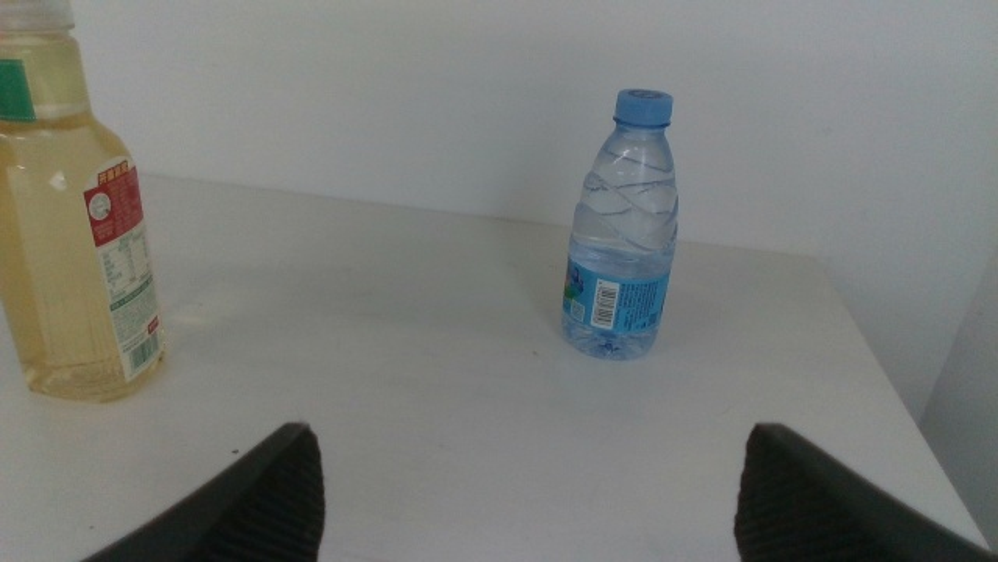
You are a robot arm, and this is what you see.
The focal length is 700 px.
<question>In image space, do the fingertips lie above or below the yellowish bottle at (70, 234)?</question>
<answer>Below</answer>
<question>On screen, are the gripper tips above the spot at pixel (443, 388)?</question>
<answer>No</answer>
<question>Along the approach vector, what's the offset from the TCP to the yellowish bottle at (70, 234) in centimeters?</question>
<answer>Roughly 22.0 cm</answer>
